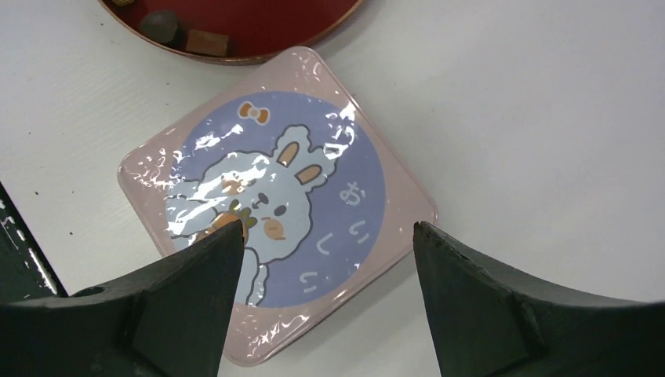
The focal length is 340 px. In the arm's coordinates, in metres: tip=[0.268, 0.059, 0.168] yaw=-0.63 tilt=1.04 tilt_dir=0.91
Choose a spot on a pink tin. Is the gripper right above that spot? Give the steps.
Pink tin: at (275, 156)
Spot straight below the gripper: (321, 233)
Error right in the picture ≈ -0.035 m
Error up in the picture ≈ 0.058 m
Picture right, in the arm's axes = (cos(yaw), sin(yaw)) = (cos(-0.63), sin(-0.63)) = (0.808, -0.589)
Picture up, in the arm's axes = (-sin(yaw), cos(yaw)) = (0.589, 0.808)
Move = error right · picture right + error up · picture up = -0.035 · (0.808, -0.589) + 0.058 · (0.589, 0.808) = (0.006, 0.067) m
Goal = tip + move = (0.268, 0.059) + (0.006, 0.067) = (0.274, 0.126) m
Length of the move = √(0.006² + 0.067²) = 0.067 m
Lined up (within 0.02 m)? 0.067 ≥ 0.02, so no
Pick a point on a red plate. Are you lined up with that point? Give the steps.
Red plate: at (270, 25)
Spot straight below the gripper: (321, 233)
Error right in the picture ≈ -0.050 m
Error up in the picture ≈ 0.202 m
Picture right, in the arm's axes = (cos(yaw), sin(yaw)) = (cos(-0.63), sin(-0.63)) = (0.808, -0.589)
Picture up, in the arm's axes = (-sin(yaw), cos(yaw)) = (0.589, 0.808)
Move = error right · picture right + error up · picture up = -0.050 · (0.808, -0.589) + 0.202 · (0.589, 0.808) = (0.079, 0.193) m
Goal = tip + move = (0.268, 0.059) + (0.079, 0.193) = (0.347, 0.252) m
Length of the move = √(0.079² + 0.193²) = 0.209 m
Lined up (within 0.02 m)? 0.209 ≥ 0.02, so no
